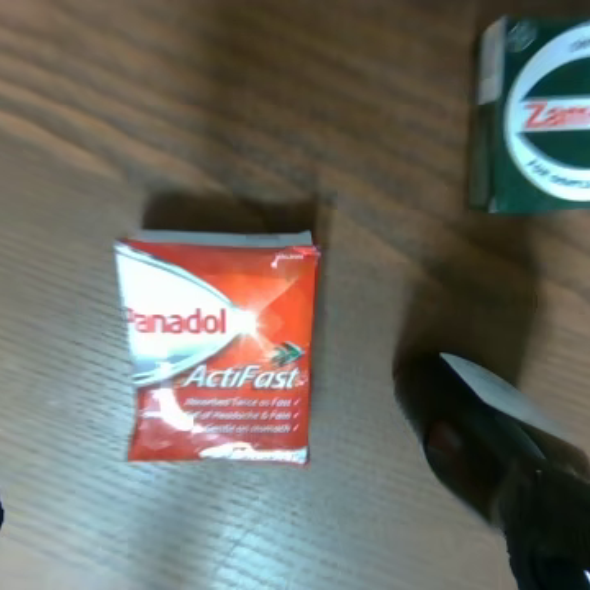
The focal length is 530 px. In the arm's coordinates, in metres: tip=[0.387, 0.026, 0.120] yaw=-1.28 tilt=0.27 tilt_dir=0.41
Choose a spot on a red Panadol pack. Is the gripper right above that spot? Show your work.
Red Panadol pack: pixel (217, 287)
Going straight down, the gripper lands at: (242, 342)
Error right in the picture ≈ -0.010 m
Error up in the picture ≈ 0.020 m
Picture right, in the arm's axes = (cos(yaw), sin(yaw)) = (cos(-1.28), sin(-1.28)) = (0.287, -0.958)
Picture up, in the arm's axes = (-sin(yaw), cos(yaw)) = (0.958, 0.287)
Move = error right × picture right + error up × picture up = -0.010 × (0.287, -0.958) + 0.020 × (0.958, 0.287) = (0.016, 0.015) m
New position = tip + move = (0.387, 0.026) + (0.016, 0.015) = (0.403, 0.041) m
Length of the move = √(0.016² + 0.015²) = 0.022 m
Lined up (within 0.02 m)? 0.022 ≥ 0.02, so no
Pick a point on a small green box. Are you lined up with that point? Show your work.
Small green box: pixel (584, 84)
Going straight down, the gripper lands at: (242, 342)
Error right in the picture ≈ 0.110 m
Error up in the picture ≈ 0.088 m
Picture right, in the arm's axes = (cos(yaw), sin(yaw)) = (cos(-1.28), sin(-1.28)) = (0.287, -0.958)
Picture up, in the arm's axes = (-sin(yaw), cos(yaw)) = (0.958, 0.287)
Move = error right × picture right + error up × picture up = 0.110 × (0.287, -0.958) + 0.088 × (0.958, 0.287) = (0.116, -0.080) m
New position = tip + move = (0.387, 0.026) + (0.116, -0.080) = (0.503, -0.054) m
Length of the move = √(0.116² + (-0.080)²) = 0.141 m
Lined up (within 0.02 m)? 0.141 ≥ 0.02, so no
